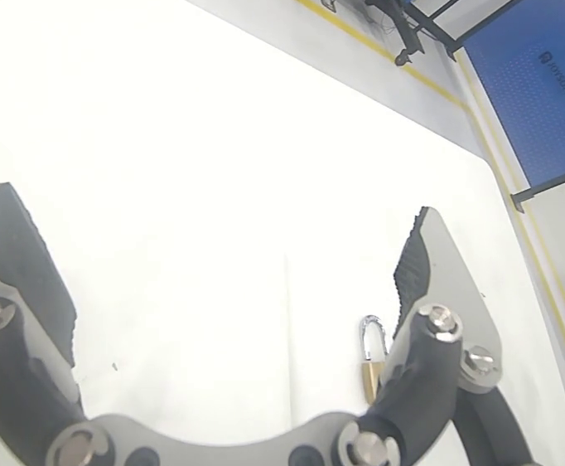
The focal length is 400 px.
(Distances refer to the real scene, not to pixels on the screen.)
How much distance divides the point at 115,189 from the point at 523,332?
664 mm

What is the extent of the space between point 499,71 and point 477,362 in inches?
141.43

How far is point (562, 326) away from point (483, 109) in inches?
63.57

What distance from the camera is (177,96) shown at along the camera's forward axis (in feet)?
1.077

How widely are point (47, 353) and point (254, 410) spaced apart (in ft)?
0.781

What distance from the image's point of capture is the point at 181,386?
0.258 metres

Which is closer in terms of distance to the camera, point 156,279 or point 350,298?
point 156,279

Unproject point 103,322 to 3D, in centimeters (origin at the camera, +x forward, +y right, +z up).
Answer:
(23.5, -10.8, -5.5)

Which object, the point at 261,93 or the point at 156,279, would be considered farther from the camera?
the point at 261,93

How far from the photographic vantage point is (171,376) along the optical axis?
0.255m

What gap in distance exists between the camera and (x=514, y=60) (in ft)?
9.737

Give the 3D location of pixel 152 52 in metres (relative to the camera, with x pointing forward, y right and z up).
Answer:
(0.323, -0.113, 0.157)

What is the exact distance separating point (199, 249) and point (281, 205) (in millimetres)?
105

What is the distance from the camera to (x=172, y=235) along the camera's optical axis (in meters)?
0.285

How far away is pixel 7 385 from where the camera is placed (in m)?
0.067

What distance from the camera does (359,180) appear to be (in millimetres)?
480

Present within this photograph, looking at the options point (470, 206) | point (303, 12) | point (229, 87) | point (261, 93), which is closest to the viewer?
point (229, 87)

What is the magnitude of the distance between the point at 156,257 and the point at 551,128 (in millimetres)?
3208

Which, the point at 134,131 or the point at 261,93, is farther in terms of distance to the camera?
the point at 261,93

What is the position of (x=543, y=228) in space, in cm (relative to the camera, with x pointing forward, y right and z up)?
(277.1, 172.0, 3.3)

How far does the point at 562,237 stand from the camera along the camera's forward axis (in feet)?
8.789

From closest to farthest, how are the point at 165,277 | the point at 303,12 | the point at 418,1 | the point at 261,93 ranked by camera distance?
the point at 165,277 → the point at 261,93 → the point at 303,12 → the point at 418,1

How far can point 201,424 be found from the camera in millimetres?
260
